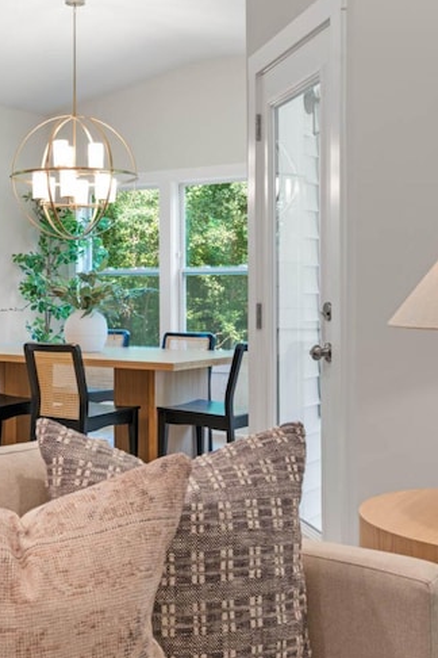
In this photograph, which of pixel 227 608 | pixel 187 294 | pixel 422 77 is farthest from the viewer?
pixel 187 294

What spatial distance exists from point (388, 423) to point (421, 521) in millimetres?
874

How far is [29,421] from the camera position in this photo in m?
5.76

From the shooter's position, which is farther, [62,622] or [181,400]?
[181,400]

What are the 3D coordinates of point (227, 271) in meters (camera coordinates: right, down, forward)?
(0.07, -0.46, 7.60)

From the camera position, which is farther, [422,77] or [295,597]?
[422,77]

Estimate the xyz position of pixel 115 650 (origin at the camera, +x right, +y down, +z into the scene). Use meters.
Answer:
(-0.13, 0.41, 1.26)

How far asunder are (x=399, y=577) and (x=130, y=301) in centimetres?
661

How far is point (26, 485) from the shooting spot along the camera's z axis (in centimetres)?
170

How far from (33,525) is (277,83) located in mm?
2712

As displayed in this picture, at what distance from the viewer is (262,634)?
157 centimetres

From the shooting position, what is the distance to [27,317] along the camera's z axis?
8.27 metres

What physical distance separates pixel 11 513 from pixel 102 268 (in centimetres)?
684

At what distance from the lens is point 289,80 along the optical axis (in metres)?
3.54

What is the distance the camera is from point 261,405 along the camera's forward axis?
3.97 m

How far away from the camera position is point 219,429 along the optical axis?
5147 mm

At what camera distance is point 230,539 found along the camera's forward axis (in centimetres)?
157

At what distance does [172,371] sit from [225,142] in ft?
9.27

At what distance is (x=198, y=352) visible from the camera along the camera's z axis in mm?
5618

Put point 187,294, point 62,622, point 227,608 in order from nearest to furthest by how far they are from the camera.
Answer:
1. point 62,622
2. point 227,608
3. point 187,294

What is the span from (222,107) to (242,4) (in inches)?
58.6

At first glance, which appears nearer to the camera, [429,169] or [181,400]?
[429,169]

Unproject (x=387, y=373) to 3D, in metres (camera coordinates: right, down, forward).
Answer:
(0.49, 0.13, 2.85)
